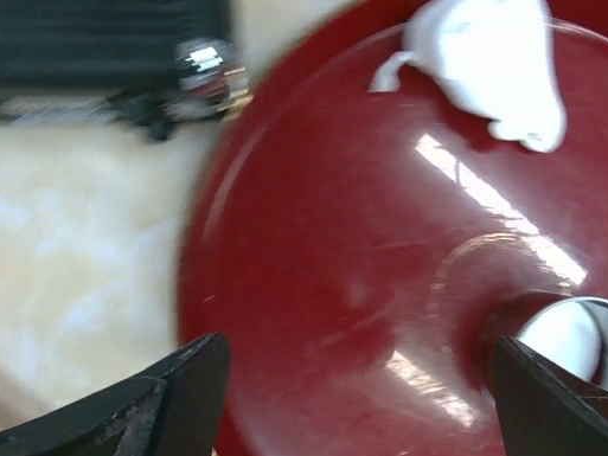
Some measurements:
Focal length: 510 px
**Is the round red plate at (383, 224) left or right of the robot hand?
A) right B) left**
A

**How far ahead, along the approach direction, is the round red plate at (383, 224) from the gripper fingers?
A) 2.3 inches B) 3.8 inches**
B

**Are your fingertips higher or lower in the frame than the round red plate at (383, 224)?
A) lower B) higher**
A

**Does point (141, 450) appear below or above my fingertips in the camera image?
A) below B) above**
A

